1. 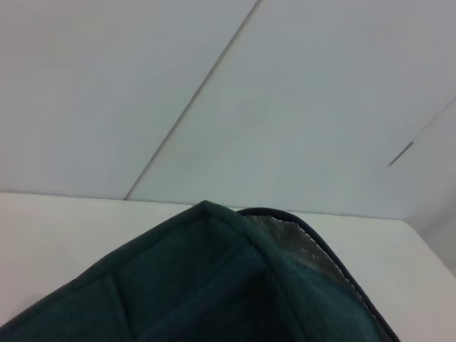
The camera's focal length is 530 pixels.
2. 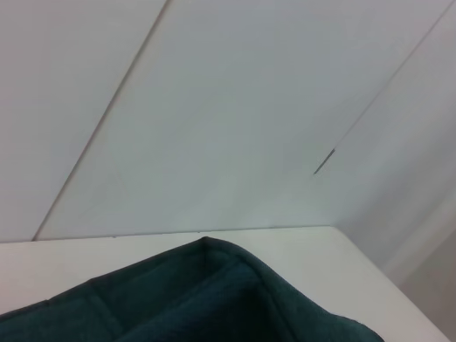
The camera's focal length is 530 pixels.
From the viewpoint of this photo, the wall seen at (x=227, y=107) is 19.3 inches away.
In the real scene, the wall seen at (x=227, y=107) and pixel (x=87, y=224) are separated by 6.6 inches, point to point.
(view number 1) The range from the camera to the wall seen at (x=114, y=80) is 15.6 inches.
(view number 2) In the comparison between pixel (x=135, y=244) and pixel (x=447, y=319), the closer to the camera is pixel (x=135, y=244).
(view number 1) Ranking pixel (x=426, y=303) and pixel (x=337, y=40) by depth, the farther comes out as pixel (x=426, y=303).
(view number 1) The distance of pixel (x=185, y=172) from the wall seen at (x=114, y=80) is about 5.9 inches.
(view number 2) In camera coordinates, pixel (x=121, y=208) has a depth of 19.7 inches.
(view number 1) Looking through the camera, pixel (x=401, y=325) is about 25.9 inches away.
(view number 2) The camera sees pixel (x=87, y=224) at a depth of 19.1 inches.
